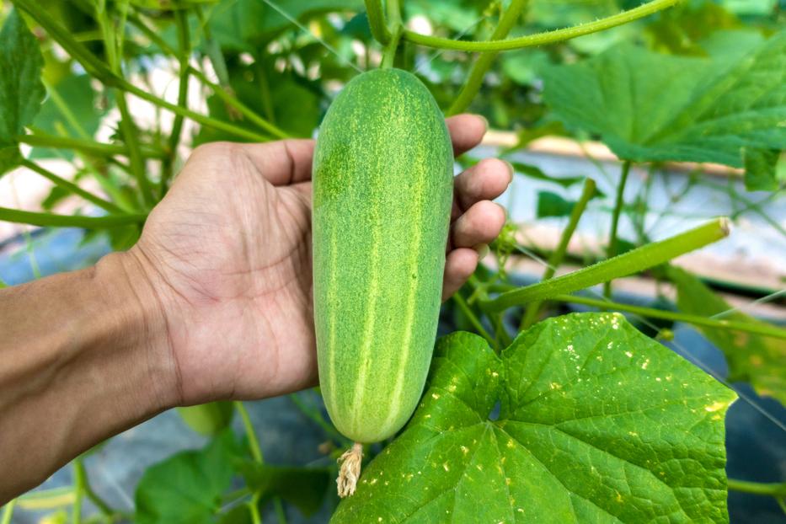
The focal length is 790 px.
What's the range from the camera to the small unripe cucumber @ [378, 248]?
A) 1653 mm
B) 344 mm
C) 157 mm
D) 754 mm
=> B)
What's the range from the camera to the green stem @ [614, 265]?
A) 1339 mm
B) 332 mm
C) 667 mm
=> B)
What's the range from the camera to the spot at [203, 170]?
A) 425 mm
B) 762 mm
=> A)
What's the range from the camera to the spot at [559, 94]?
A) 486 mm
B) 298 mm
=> A)
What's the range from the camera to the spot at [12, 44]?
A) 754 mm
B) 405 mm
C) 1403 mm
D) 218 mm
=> B)
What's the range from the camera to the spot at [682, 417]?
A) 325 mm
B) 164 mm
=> A)
